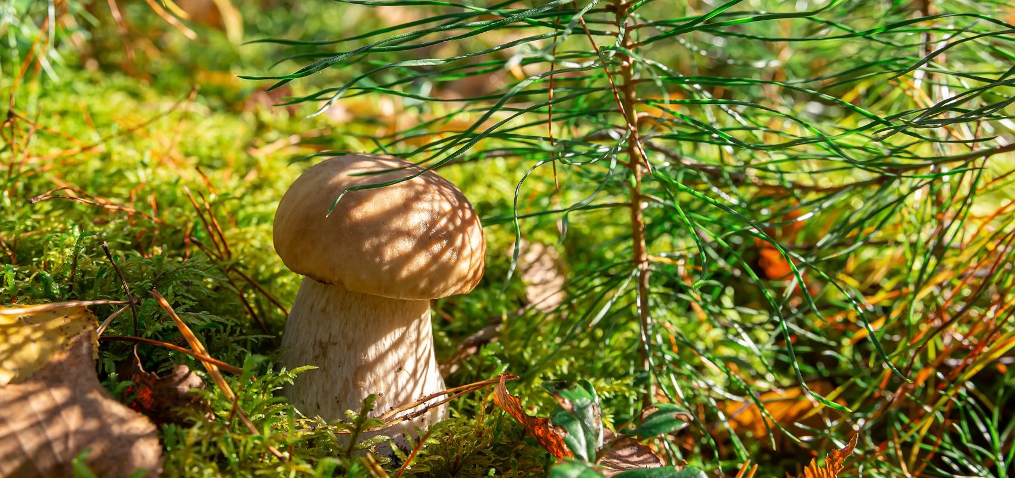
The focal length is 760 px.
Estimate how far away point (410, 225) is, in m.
0.267
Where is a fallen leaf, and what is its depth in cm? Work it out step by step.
Pixel: (531, 422)
Endpoints: (494, 389), (568, 457)
Apparent span = √((568 − 494)² + (457 − 389)²) = 100 px
Physical span ≈ 3.7 cm
Distance from the camera = focal length × physical span ÷ apparent span = 760 × 3.7 ÷ 100 = 28.1 cm
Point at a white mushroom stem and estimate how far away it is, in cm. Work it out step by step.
Pixel: (359, 354)
Endpoints: (286, 324), (443, 386)
Apparent span = √((443 − 286)² + (386 − 324)²) = 169 px
Physical span ≈ 6.8 cm
Distance from the camera = focal length × physical span ÷ apparent span = 760 × 6.8 ÷ 169 = 30.6 cm
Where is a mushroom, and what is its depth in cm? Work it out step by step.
Pixel: (372, 282)
Endpoints: (355, 408), (388, 156)
Apparent span = √((388 − 355)² + (408 − 156)²) = 254 px
Physical span ≈ 9.4 cm
Distance from the camera = focal length × physical span ÷ apparent span = 760 × 9.4 ÷ 254 = 28.1 cm
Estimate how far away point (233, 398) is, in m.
0.269
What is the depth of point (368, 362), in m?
0.303
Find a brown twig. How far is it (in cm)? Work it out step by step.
Pixel: (209, 367)
Endpoints: (152, 289), (280, 460)
Apparent span = √((280 − 152)² + (460 − 289)²) = 214 px
Physical span ≈ 7.9 cm
Distance from the camera = focal length × physical span ÷ apparent span = 760 × 7.9 ÷ 214 = 28.1 cm
